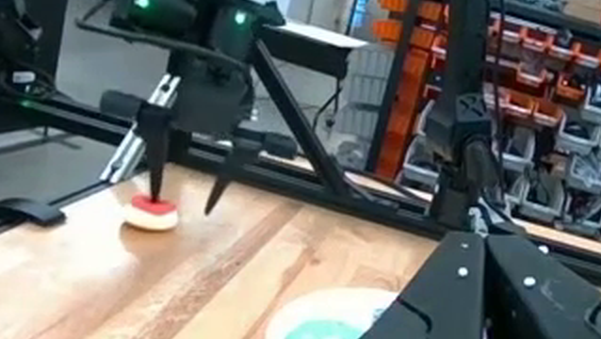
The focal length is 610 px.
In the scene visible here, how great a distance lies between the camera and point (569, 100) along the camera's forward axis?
2169mm

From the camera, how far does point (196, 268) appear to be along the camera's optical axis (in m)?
0.560

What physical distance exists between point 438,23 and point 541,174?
2.557 ft

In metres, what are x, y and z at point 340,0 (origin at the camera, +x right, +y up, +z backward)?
(0.306, 1.270, -4.558)

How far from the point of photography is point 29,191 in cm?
274.5

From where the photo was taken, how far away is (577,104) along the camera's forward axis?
216.0 centimetres

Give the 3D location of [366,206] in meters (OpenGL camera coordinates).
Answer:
(0.084, -0.045, -0.758)

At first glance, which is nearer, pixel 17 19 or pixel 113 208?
pixel 113 208

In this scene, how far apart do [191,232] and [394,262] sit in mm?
209

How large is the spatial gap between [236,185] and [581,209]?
1.762 m

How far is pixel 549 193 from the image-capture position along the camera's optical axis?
2250 mm

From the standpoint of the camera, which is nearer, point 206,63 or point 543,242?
point 206,63

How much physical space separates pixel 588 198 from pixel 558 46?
58.9 centimetres

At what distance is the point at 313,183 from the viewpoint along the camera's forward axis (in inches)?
31.06

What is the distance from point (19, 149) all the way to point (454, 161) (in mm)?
2881

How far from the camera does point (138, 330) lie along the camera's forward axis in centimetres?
45.9

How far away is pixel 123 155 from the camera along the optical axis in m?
0.729

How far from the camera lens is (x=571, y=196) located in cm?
216.3

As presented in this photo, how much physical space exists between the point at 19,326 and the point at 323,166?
0.400 metres

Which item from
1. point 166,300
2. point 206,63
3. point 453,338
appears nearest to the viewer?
point 453,338

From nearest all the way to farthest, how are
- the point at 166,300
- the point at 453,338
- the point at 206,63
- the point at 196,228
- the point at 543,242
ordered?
1. the point at 453,338
2. the point at 166,300
3. the point at 206,63
4. the point at 196,228
5. the point at 543,242

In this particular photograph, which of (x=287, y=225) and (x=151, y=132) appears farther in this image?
(x=287, y=225)

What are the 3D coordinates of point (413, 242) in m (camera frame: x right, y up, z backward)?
(0.135, -0.086, -0.714)
